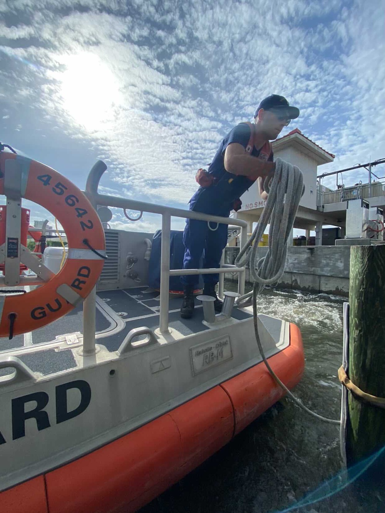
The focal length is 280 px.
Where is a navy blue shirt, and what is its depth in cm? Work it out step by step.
Pixel: (224, 178)
Endpoints: (208, 213), (249, 126)
Apparent size = √((249 − 208)² + (213 − 126)²) = 96 px
Real size ≈ 70.4 cm
Depth = focal length × real size ÷ apparent size = 280 × 70.4 ÷ 96 = 205.3 cm
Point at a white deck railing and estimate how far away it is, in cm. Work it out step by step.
Pixel: (164, 251)
Endpoints: (84, 300), (240, 219)
Apparent size = √((240 − 84)² + (300 − 219)²) = 176 px
Real size ≈ 103.9 cm
Depth = focal length × real size ÷ apparent size = 280 × 103.9 ÷ 176 = 165.3 cm
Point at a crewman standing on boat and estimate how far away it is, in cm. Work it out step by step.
Pixel: (228, 191)
Endpoints: (181, 314), (275, 94)
Apparent size = √((275 − 181)² + (314 − 94)²) = 239 px
Real size ≈ 171.7 cm
Depth = focal length × real size ÷ apparent size = 280 × 171.7 ÷ 239 = 201.2 cm
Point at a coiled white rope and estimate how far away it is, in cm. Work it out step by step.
Pixel: (278, 248)
Endpoints: (278, 158), (278, 383)
Apparent size = 383 − 158 = 225 px
Real size ≈ 136.9 cm
Depth = focal length × real size ÷ apparent size = 280 × 136.9 ÷ 225 = 170.4 cm
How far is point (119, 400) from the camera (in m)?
1.368
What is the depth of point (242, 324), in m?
2.004
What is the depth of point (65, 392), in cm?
126.2
